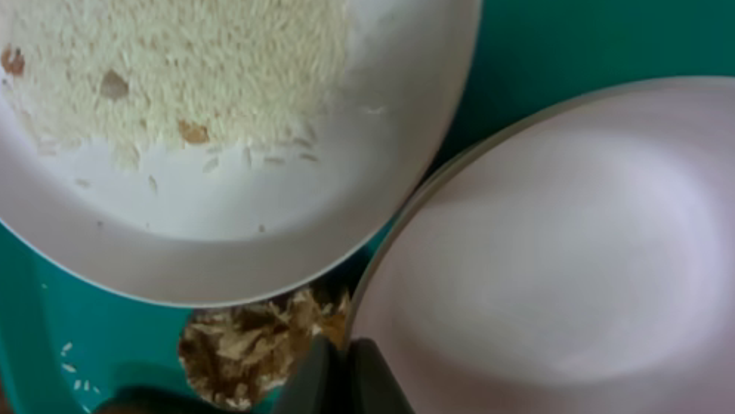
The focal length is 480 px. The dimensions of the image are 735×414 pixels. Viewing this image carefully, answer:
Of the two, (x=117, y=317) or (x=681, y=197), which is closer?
(x=681, y=197)

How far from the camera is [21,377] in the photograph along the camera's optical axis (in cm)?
19.2

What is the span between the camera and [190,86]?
0.482 feet

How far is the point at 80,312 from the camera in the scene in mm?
191

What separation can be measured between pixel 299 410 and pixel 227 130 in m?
0.105

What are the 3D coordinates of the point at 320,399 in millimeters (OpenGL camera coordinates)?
(-7, -28, -69)

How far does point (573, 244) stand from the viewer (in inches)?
5.24

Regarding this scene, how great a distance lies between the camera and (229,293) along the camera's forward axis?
0.153 m

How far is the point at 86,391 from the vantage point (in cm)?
20.2

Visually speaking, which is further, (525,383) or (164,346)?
(164,346)

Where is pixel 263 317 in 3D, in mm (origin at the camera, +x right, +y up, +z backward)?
(-33, -35, -154)

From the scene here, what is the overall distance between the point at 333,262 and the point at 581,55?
0.295ft

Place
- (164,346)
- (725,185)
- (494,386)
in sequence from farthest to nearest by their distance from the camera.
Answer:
(164,346), (494,386), (725,185)

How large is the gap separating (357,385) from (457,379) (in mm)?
69

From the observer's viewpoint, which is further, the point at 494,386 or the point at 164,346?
the point at 164,346

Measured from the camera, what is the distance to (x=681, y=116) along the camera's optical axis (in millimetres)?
109

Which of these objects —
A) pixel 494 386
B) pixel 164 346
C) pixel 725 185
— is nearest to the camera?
pixel 725 185

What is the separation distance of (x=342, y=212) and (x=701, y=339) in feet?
0.339

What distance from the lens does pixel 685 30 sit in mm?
125

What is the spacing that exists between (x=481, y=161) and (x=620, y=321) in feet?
0.202

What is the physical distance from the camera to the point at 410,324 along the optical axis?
13.0 centimetres

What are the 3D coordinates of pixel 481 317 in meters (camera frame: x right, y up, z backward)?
(0.032, -0.031, -0.138)

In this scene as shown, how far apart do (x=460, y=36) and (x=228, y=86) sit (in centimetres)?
7.0
